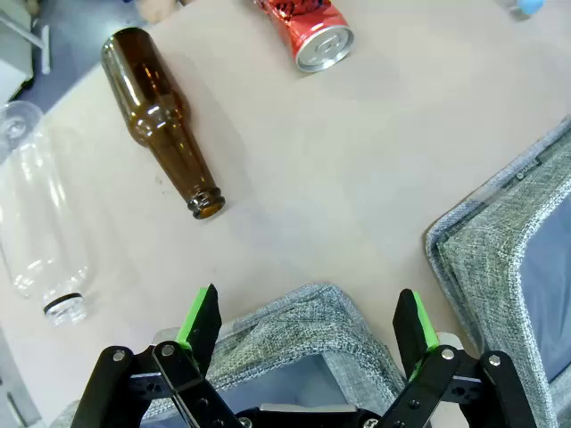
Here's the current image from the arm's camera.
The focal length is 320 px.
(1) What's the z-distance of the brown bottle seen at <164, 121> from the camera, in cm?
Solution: 20.7 centimeters
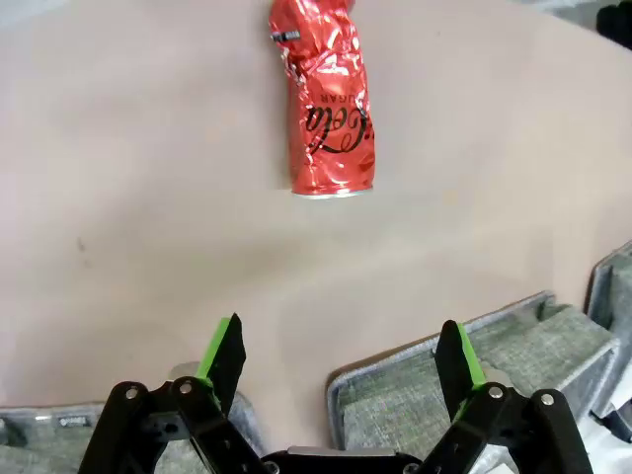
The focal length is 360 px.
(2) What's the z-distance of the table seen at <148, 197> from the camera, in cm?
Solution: 19.2 centimeters
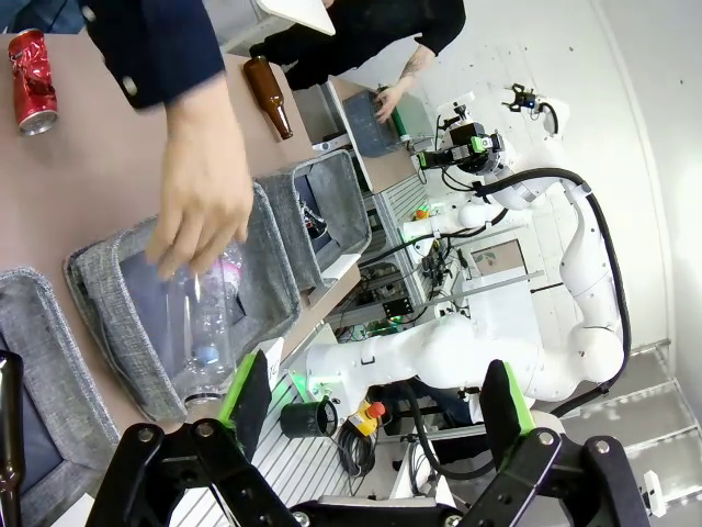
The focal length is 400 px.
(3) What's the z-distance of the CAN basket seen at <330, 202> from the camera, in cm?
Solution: 82.1 centimeters
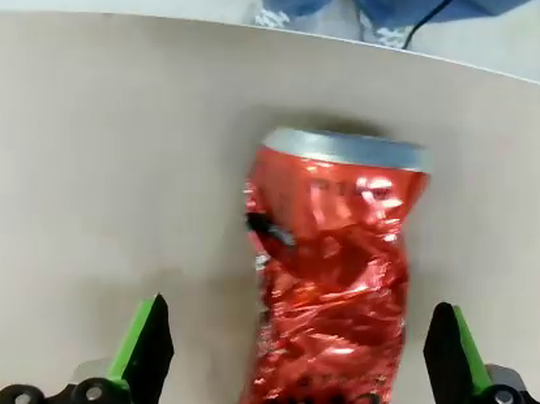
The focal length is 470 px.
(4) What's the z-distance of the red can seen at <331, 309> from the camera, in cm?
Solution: 12.7 centimeters
